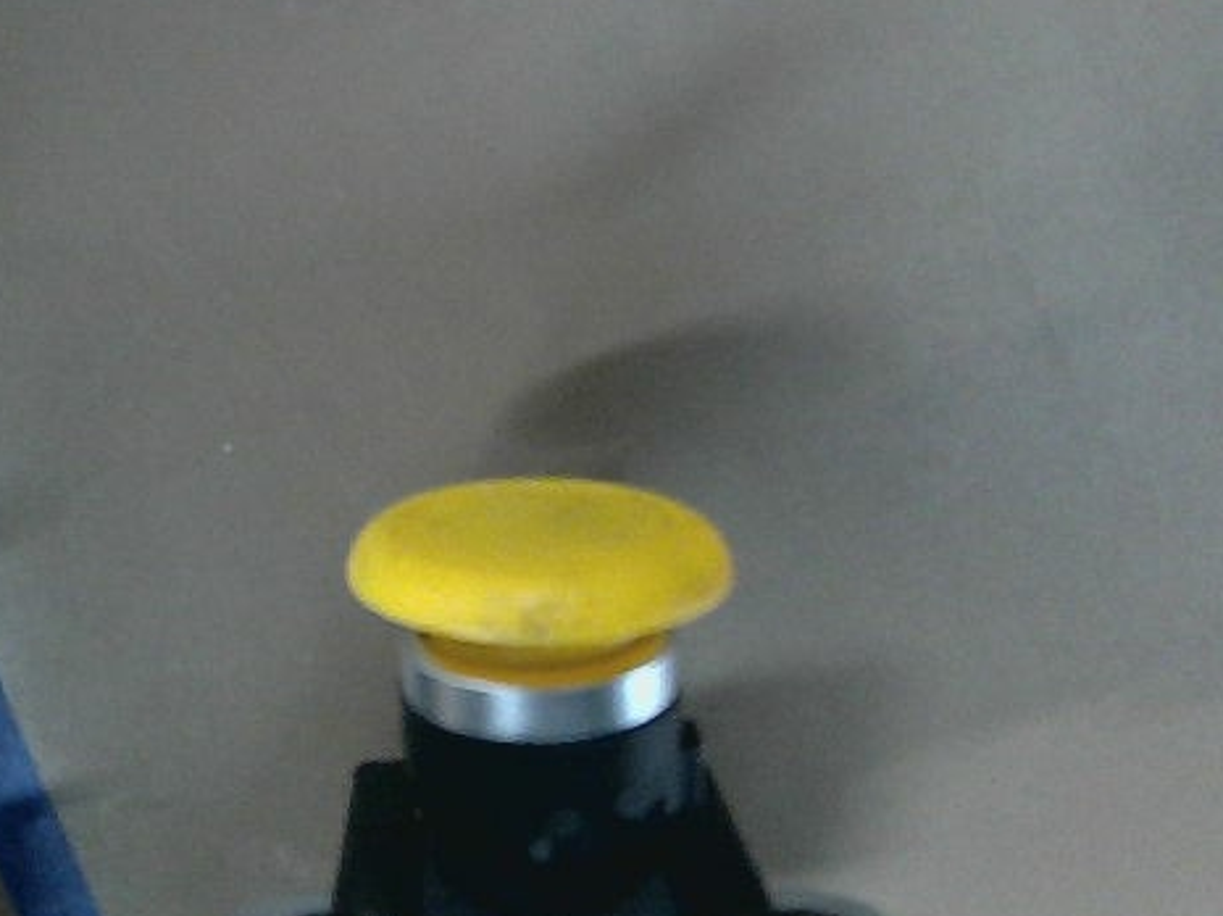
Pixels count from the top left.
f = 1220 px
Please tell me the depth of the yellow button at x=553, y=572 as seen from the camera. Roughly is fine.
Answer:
0.13 meters
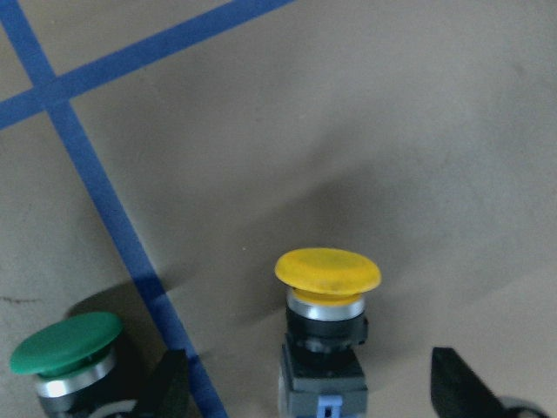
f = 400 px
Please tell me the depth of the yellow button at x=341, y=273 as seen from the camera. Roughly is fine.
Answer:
0.14 meters
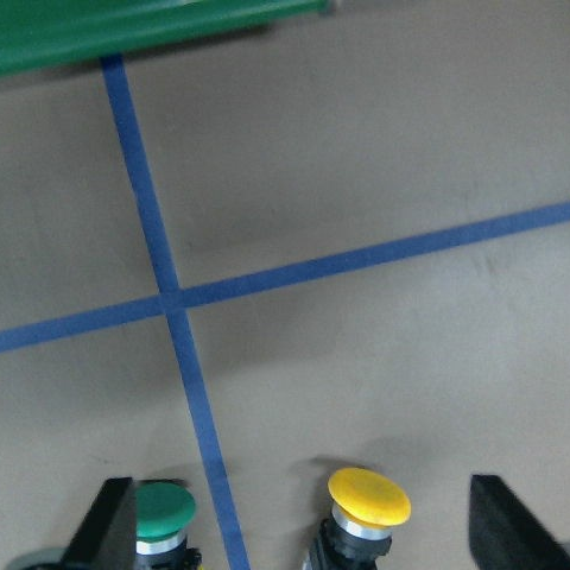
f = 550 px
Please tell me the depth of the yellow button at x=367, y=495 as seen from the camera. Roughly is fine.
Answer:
0.26 meters
